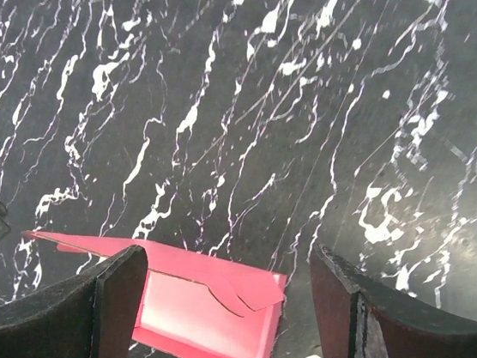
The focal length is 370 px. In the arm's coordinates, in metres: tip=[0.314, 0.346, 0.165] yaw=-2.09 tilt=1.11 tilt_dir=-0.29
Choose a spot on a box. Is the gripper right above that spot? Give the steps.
Box: pixel (211, 322)
Where the gripper would land: (313, 264)
Error right in the picture ≈ -0.085 m
Error up in the picture ≈ -0.045 m
Picture right, in the arm's axes = (cos(yaw), sin(yaw)) = (cos(-2.09), sin(-2.09)) = (-0.496, -0.868)
Picture up, in the arm's axes = (-sin(yaw), cos(yaw)) = (0.868, -0.496)
Move = error right × picture right + error up × picture up = -0.085 × (-0.496, -0.868) + (-0.045) × (0.868, -0.496) = (0.003, 0.096) m
Target = tip + move = (0.314, 0.346) + (0.003, 0.096) = (0.317, 0.442) m
Length of the move = √(0.003² + 0.096²) = 0.096 m
Lined up (within 0.02 m)? 0.096 ≥ 0.02, so no
